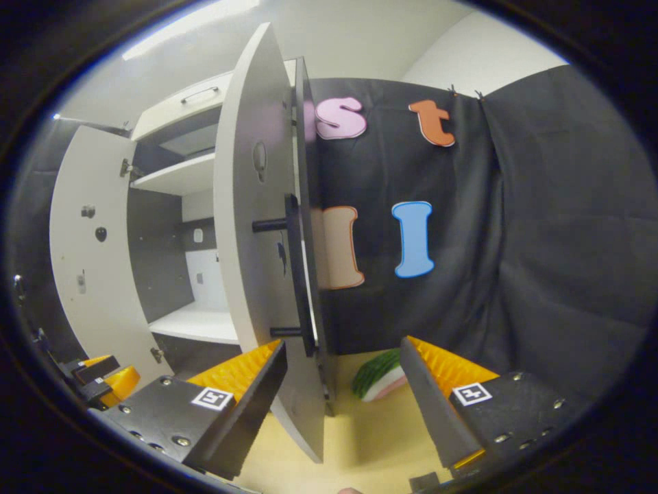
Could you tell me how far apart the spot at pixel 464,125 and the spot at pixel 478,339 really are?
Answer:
Somewhere around 104 cm.
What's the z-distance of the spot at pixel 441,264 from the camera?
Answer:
The depth is 71 cm.
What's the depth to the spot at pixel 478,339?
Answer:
Depth: 71 cm.
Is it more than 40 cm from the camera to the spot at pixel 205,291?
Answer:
Yes
